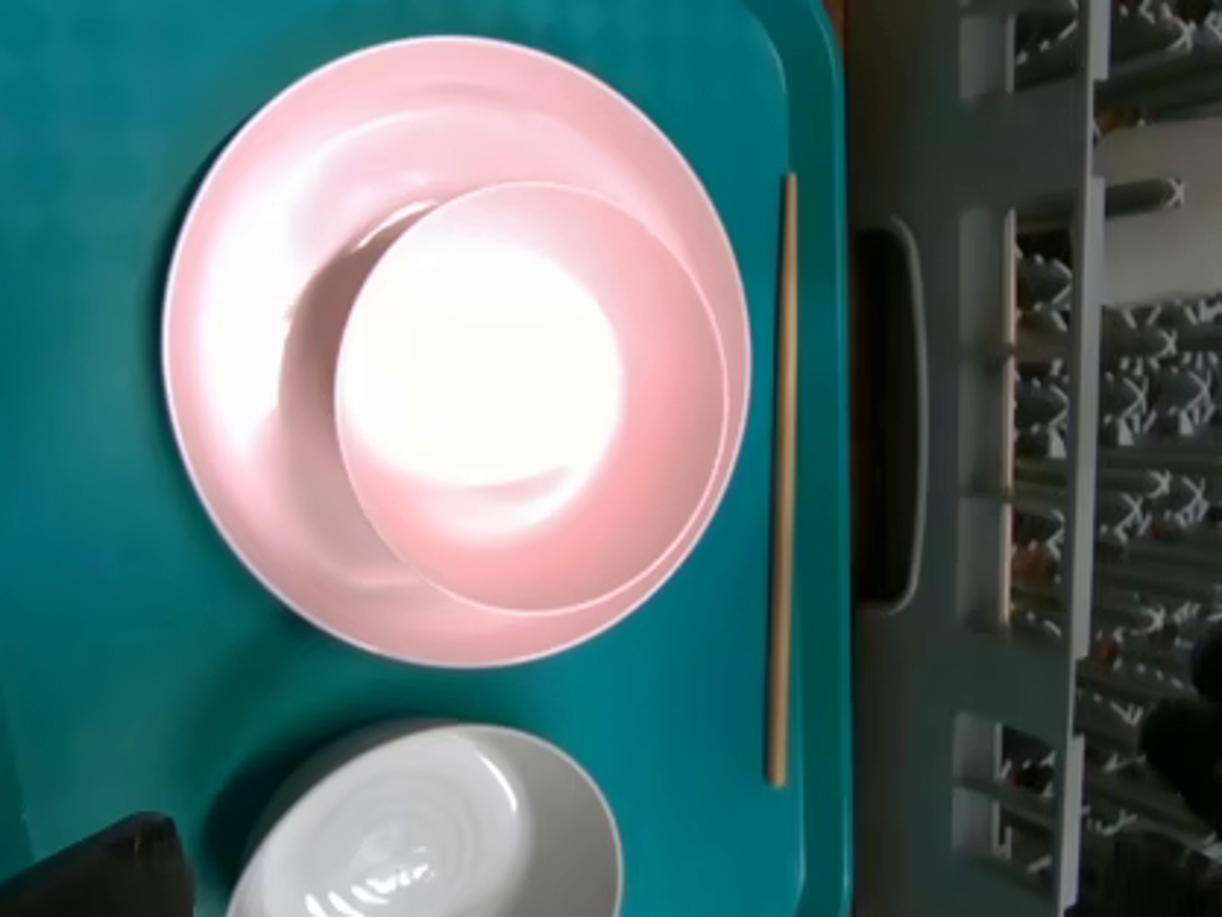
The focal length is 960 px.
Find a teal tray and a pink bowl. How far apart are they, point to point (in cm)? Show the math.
Teal tray: at (21, 121), depth ~ 23.7 cm
Pink bowl: at (531, 385), depth ~ 31.0 cm
Difference in the image plane ~ 13.2 cm
Depth difference = 31.0 - 23.7 = 7.3 cm
Straight-line distance = sqrt(difference in the image plane**2 + depth difference**2) = sqrt(13.2**2 + 7.3**2) = 15.1 cm
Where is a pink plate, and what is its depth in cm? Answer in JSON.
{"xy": [432, 118], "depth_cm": 28.0}
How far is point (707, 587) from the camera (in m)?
0.36
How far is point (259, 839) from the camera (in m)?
0.26
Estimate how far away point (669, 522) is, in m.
0.29
